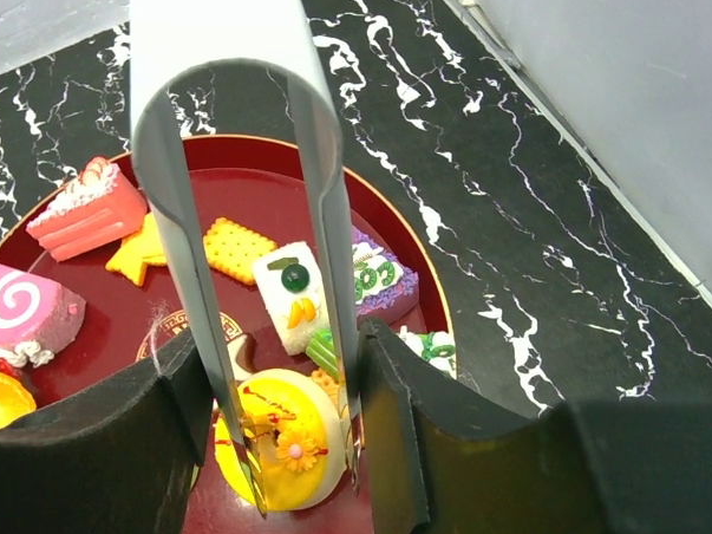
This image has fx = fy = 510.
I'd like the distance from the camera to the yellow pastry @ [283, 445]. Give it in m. 0.155
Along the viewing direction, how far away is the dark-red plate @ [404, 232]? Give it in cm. 30.4
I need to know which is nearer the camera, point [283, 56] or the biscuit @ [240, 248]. point [283, 56]
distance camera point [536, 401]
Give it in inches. 11.3
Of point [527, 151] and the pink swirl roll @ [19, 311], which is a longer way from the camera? point [527, 151]
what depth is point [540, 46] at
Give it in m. 0.405
